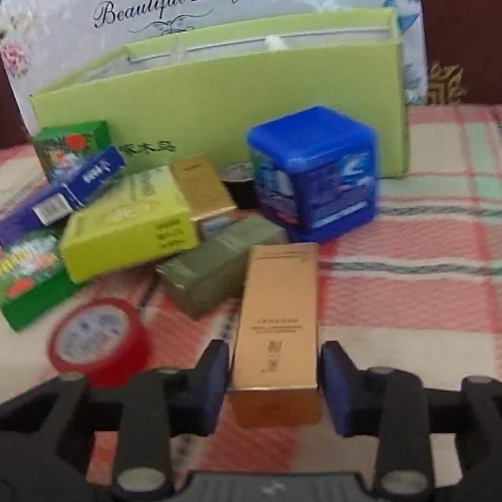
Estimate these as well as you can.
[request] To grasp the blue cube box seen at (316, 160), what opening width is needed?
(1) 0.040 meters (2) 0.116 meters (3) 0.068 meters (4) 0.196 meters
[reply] 3
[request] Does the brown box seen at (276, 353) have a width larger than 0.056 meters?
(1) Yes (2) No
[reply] 2
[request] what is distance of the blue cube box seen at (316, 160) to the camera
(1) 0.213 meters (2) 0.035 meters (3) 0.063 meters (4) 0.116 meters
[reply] 1
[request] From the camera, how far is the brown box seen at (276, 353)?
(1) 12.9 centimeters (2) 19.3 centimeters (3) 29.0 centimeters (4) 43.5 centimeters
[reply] 1
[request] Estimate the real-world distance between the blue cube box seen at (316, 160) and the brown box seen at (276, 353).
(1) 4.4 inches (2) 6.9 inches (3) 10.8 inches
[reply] 1
